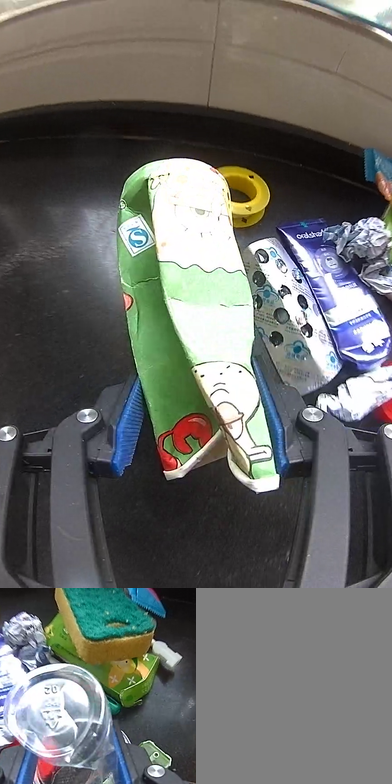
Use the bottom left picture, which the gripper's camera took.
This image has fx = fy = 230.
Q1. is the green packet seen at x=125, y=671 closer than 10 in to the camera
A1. Yes

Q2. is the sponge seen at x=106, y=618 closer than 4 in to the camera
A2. No

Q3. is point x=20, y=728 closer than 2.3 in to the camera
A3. No

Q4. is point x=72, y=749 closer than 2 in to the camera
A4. No

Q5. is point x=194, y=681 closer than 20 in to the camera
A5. Yes

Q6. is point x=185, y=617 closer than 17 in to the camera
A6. Yes

